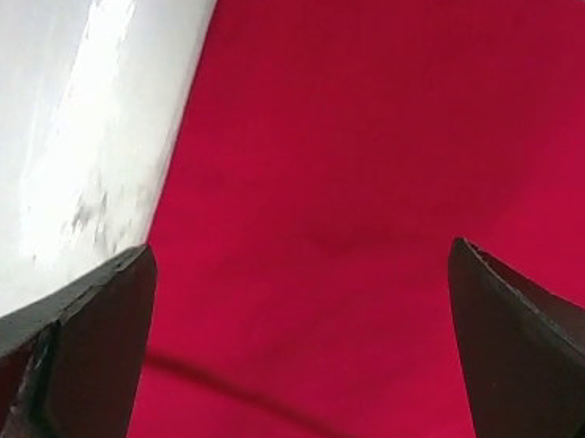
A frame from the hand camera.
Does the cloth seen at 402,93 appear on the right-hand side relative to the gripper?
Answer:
Yes
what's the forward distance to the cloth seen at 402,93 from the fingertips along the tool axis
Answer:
3.5 in or so.
